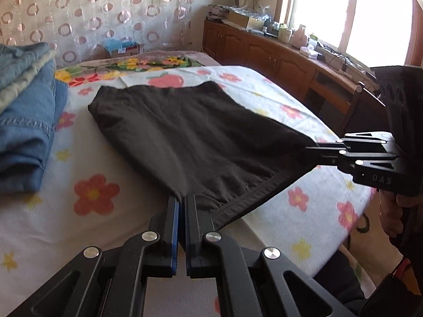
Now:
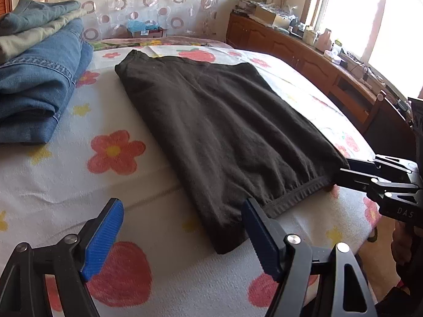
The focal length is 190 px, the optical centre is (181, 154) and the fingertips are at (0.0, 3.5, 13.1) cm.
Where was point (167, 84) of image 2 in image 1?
[133, 117]
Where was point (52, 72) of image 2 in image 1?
[31, 130]
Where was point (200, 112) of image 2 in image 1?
[164, 143]
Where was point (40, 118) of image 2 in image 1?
[29, 171]
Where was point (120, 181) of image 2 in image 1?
[102, 221]
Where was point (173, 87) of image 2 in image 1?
[139, 120]
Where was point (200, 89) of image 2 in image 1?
[165, 119]
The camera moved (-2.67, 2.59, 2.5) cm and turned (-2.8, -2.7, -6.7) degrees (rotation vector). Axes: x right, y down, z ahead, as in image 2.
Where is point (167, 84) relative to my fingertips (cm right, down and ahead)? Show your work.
Match in image 1: (133, 117)
Lens distortion: too large to triangulate
Depth by eye ≈ 21.2 cm
Right of the camera ≈ -1.7 cm
Down from the camera ≈ -8.3 cm
Offset = (right, down, depth) - fingertips = (-1.7, -8.3, 21.2) - (0.0, 3.5, 13.1) = (-1.7, -11.8, 8.1) cm
Between the fingers? no
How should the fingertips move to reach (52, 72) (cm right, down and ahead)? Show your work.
Match in image 1: (31, 130)
Lens distortion: too large to triangulate
Depth by eye ≈ 13.8 cm
Right of the camera ≈ -12.4 cm
Down from the camera ≈ -7.9 cm
Offset = (right, down, depth) - fingertips = (-12.4, -7.9, 13.8) - (0.0, 3.5, 13.1) = (-12.4, -11.4, 0.7) cm
Between the fingers? no
